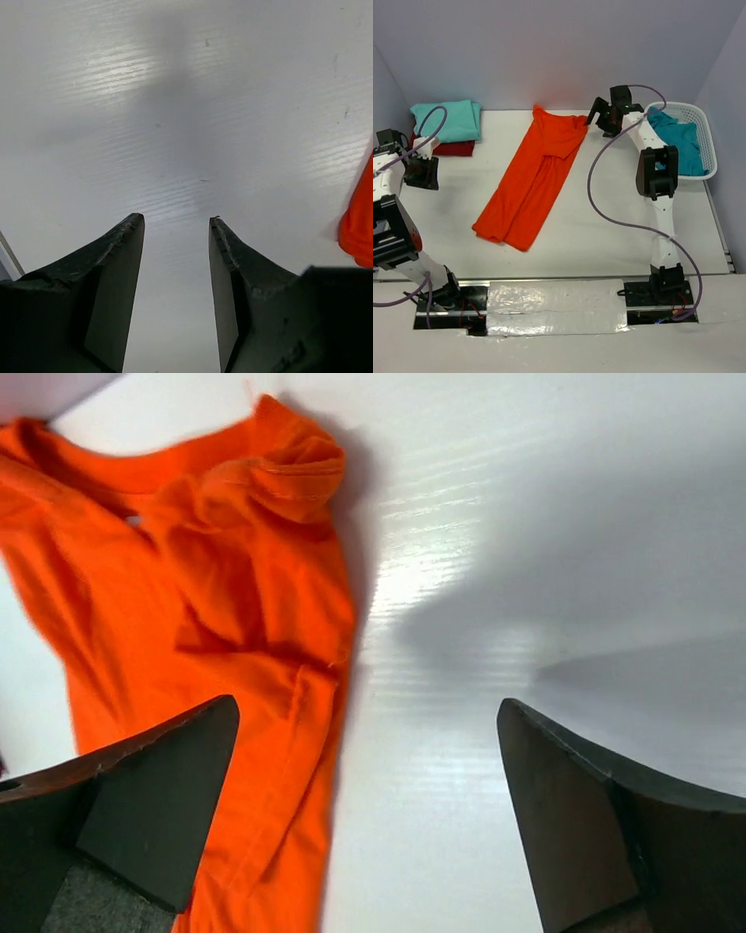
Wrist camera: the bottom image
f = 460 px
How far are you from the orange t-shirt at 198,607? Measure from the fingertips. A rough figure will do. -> 9 centimetres
